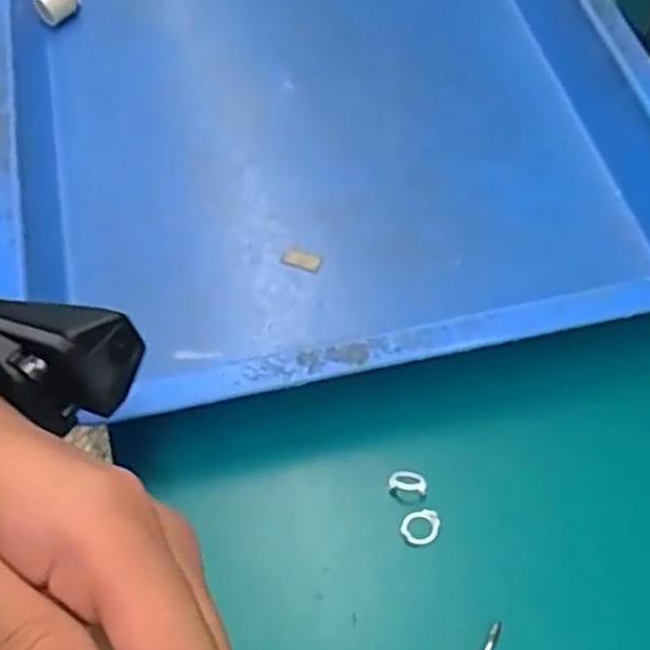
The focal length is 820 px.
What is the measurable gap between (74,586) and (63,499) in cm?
1.9

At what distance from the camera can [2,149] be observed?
44.1cm

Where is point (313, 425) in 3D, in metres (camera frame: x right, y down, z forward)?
(-0.006, 0.048, 0.374)

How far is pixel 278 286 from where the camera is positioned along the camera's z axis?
0.42 metres

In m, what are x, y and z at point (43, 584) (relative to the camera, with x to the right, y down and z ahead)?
(-0.062, 0.057, 0.169)

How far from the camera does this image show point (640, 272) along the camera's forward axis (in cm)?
38.0

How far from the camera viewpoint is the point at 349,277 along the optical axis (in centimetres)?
42.2

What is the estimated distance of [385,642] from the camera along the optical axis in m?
0.40

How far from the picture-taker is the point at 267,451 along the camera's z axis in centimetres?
38.2

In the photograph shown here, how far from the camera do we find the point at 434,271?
0.42 m

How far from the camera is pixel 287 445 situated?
0.38 m

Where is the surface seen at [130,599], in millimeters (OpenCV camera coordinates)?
(-40, 57, 161)

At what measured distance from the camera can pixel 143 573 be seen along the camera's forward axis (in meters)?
0.16

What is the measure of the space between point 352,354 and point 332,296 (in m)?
0.07

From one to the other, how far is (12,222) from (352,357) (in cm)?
19.2
